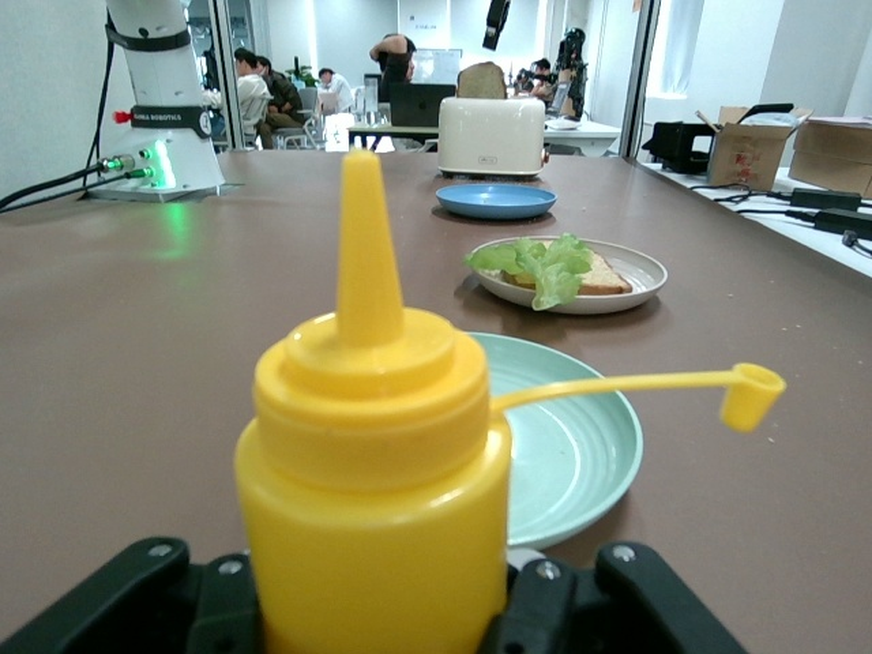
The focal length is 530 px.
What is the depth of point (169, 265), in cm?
59.1
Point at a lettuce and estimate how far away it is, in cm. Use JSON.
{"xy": [555, 266], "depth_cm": 46.7}
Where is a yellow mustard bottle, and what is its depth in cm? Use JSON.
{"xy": [374, 453], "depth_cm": 7.2}
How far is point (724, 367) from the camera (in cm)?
39.7
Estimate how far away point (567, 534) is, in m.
0.217
